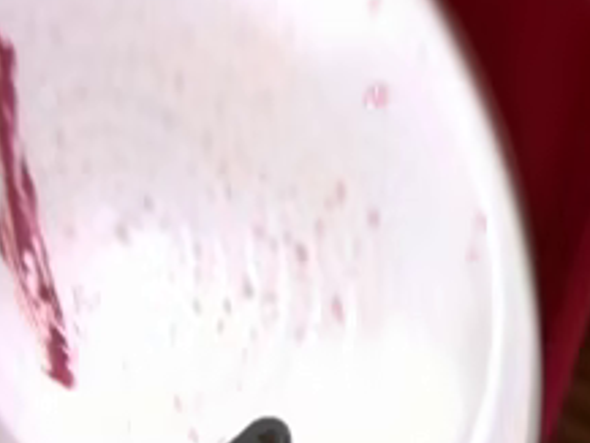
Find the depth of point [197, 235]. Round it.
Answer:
18cm
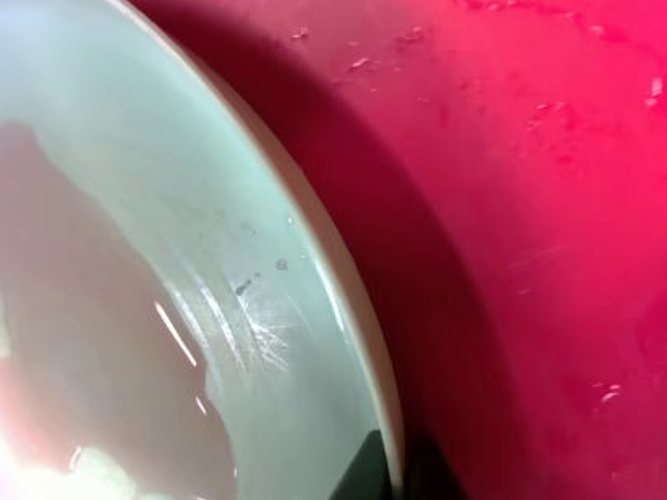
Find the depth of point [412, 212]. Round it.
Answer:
8cm
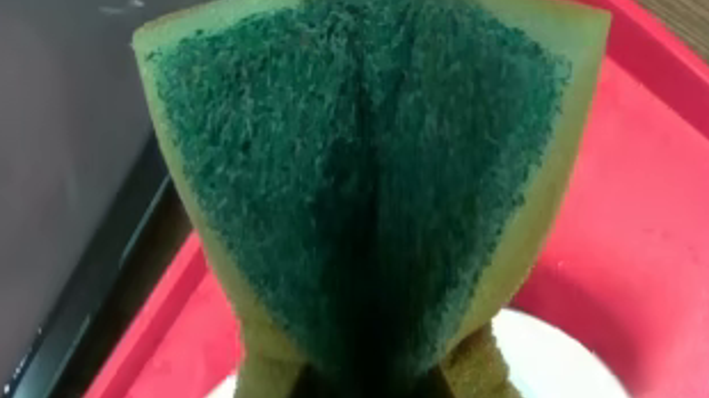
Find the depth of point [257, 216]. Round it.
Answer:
8cm
